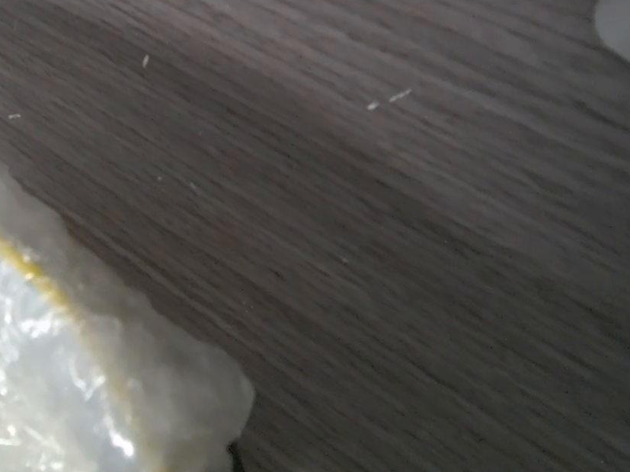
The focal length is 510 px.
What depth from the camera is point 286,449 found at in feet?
0.401

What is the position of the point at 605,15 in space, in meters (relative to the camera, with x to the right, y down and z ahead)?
(0.050, -0.037, 0.102)

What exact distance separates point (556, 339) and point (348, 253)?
0.130 feet

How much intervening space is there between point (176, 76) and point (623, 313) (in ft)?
0.325

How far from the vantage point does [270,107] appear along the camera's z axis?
0.115 m

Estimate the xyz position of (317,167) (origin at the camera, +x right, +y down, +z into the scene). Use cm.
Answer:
(0.0, -1.4, 11.5)

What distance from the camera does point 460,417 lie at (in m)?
0.116

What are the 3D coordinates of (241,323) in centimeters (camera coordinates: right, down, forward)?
(-1.8, 1.9, 12.1)

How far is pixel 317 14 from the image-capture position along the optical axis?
111 millimetres

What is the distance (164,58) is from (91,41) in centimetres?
2.2

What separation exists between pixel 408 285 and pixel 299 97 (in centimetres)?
4.4

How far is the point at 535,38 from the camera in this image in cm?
10.7

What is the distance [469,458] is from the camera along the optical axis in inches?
4.58

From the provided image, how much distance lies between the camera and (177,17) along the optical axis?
4.54 inches

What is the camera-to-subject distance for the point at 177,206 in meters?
0.120

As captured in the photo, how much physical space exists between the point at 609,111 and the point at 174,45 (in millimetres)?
88

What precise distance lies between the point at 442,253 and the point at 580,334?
0.026 meters

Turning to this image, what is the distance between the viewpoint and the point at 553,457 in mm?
114
